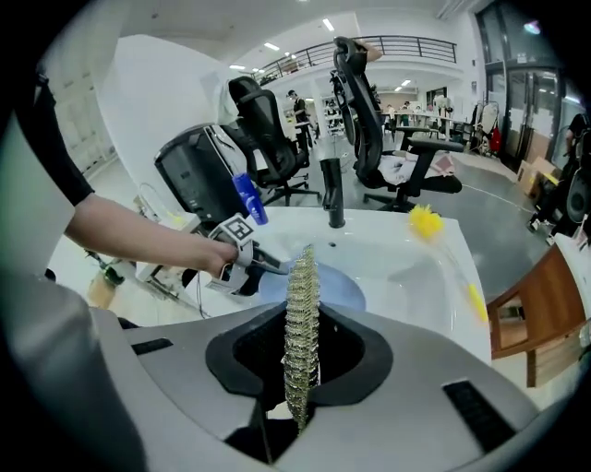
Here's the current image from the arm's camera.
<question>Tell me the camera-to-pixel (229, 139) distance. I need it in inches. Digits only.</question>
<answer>46.9</answer>
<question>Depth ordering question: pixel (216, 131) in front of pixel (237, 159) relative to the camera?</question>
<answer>Yes</answer>
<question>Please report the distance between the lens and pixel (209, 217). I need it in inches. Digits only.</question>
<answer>49.6</answer>
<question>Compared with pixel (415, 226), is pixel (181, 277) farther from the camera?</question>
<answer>Yes</answer>
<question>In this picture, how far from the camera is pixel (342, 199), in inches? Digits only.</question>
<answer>13.0</answer>
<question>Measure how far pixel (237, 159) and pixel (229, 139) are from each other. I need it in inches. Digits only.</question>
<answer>9.0</answer>
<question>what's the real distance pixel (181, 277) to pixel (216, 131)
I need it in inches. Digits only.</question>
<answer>61.4</answer>
